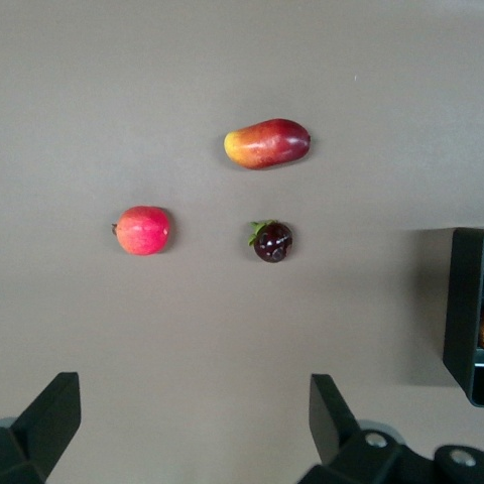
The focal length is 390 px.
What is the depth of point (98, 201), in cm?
64.3
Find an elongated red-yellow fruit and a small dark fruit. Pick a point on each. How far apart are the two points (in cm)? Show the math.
Elongated red-yellow fruit: at (272, 141), depth ≈ 54.1 cm
Small dark fruit: at (270, 239), depth ≈ 57.0 cm
Gap across the image ≈ 13.5 cm
Depth gap = 57.0 − 54.1 = 2.9 cm
Distance = √(gap across the image² + depth gap²) = √(13.5² + 2.9²) = 13.8 cm
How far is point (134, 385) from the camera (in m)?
0.688
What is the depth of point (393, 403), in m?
0.638
